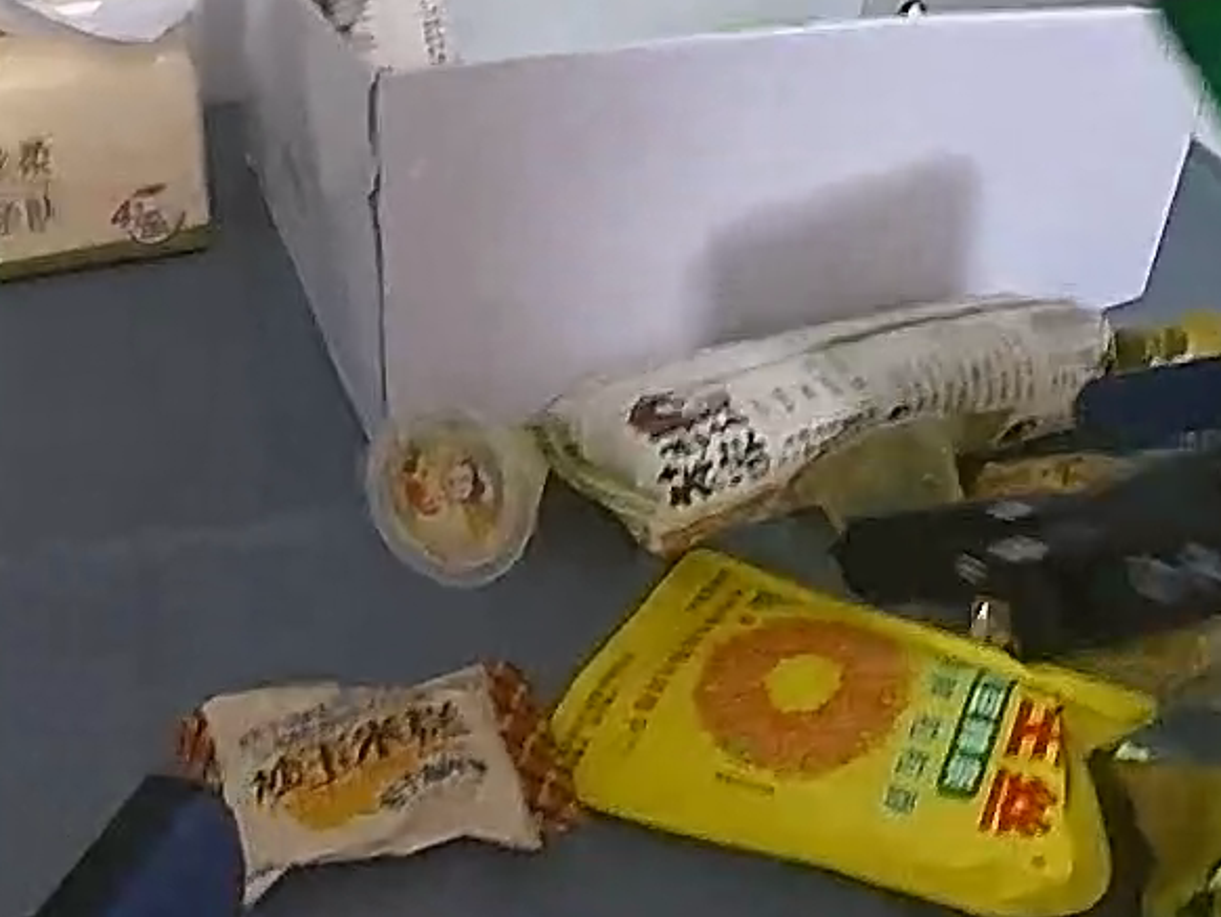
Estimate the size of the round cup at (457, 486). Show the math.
Actual size ~ 4.1 cm
Edge pixels: (457, 422), (457, 586)
Apparent size = 586 - 422 = 164 px
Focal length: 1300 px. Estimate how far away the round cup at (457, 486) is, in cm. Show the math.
Distance from the camera = focal length * actual size / apparent size = 1300 * 4.1 / 164 = 32.5 cm
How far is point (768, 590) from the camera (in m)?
0.319
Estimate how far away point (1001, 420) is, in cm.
35.3
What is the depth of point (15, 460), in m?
0.323
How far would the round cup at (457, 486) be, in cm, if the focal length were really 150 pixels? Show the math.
Distance from the camera = focal length * actual size / apparent size = 150 * 4.1 / 164 = 3.8 cm
